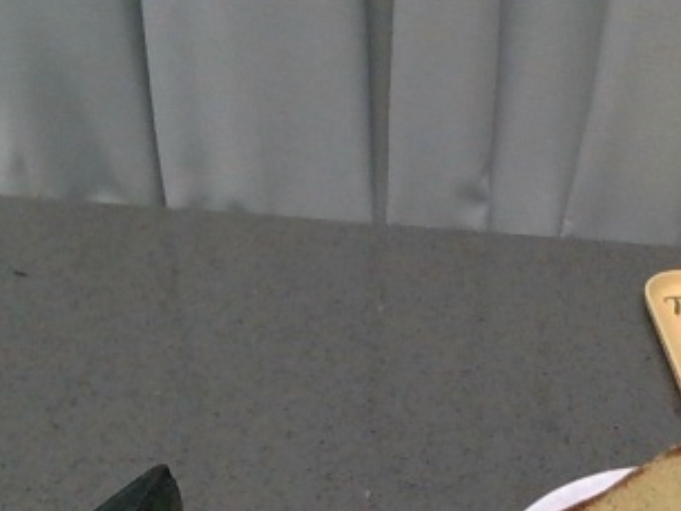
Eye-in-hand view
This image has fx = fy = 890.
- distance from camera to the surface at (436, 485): 18.5 inches.
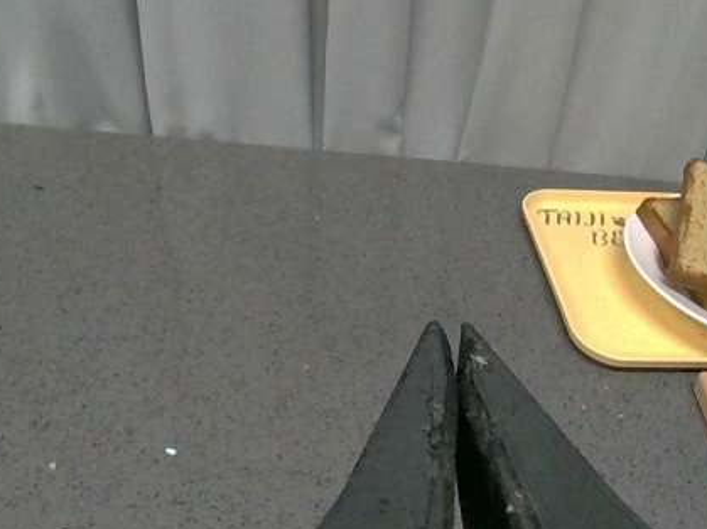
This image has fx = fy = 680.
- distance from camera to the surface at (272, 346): 18.8 inches.
